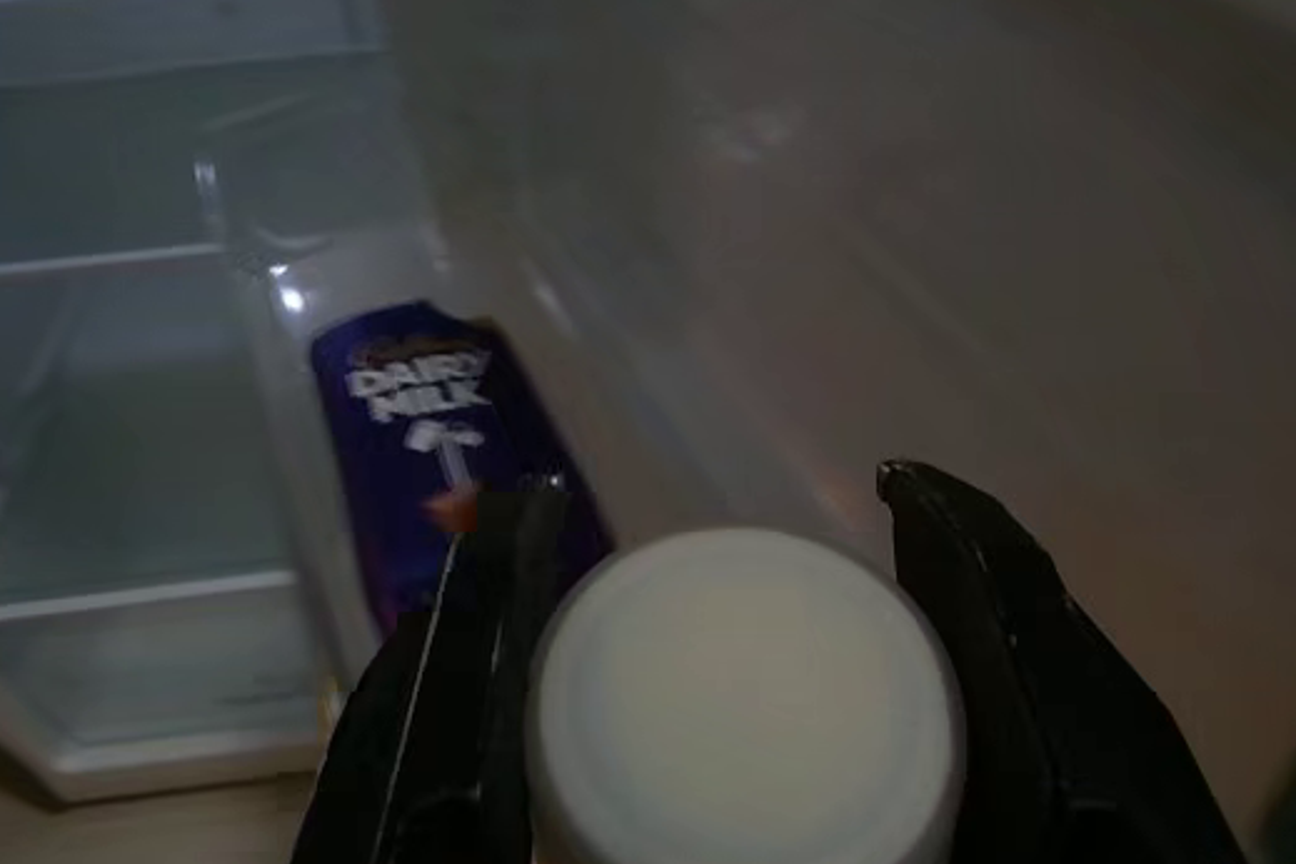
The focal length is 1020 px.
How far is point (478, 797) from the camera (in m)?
0.067
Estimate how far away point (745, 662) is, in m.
0.079
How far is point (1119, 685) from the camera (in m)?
0.072
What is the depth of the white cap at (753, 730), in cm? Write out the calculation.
Actual span ≈ 3.2 cm
Endpoints: (528, 730), (960, 730)
Apparent span = 960 - 528 = 432 px
Depth = focal length · actual span / apparent span = 1020 · 3.2 / 432 = 7.6 cm
